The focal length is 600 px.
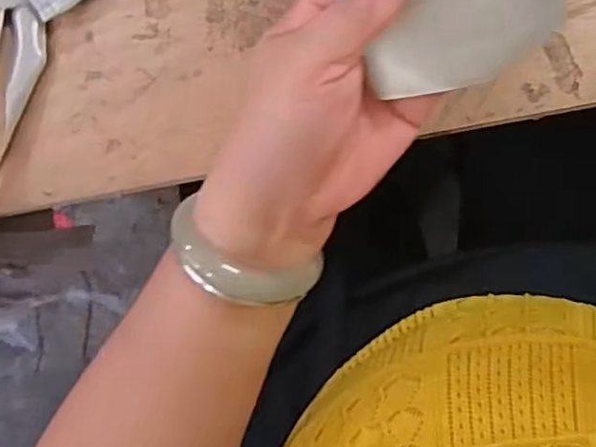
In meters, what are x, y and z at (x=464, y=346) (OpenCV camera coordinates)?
(0.091, 0.065, 0.326)

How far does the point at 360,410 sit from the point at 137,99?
223mm

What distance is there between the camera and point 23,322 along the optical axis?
2.084ft

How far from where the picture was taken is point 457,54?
231 millimetres

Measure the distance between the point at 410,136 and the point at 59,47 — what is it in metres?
0.253

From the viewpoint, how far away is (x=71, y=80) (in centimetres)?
39.8

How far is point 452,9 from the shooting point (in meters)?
0.223

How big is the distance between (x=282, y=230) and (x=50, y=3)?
0.237 m

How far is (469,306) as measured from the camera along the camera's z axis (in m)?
0.365

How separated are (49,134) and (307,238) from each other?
20.4 centimetres

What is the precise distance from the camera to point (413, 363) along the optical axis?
33.5 centimetres

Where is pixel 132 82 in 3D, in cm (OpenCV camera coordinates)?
(-9.8, -9.0, 39.2)

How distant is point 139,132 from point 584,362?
0.284 metres

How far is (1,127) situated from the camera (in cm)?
40.0

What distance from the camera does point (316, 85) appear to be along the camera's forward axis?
0.729ft

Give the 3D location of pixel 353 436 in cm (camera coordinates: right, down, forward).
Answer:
(3.2, 10.3, 32.6)

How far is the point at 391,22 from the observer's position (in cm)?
22.1
